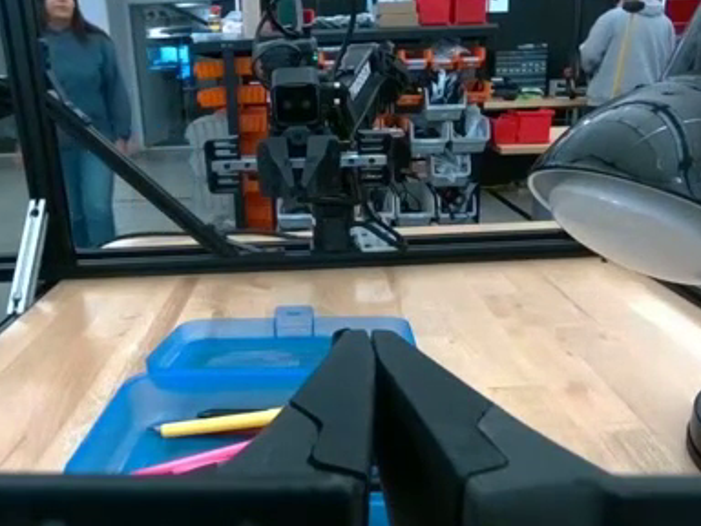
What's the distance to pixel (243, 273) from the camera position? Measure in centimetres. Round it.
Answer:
77 cm.
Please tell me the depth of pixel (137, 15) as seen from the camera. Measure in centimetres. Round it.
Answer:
409 cm.
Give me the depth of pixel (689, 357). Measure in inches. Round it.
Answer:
21 in.
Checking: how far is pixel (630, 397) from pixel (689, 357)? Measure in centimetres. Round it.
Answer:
10 cm.
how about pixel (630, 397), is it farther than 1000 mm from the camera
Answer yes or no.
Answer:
No.
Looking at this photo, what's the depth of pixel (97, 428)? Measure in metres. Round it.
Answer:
0.38 m.
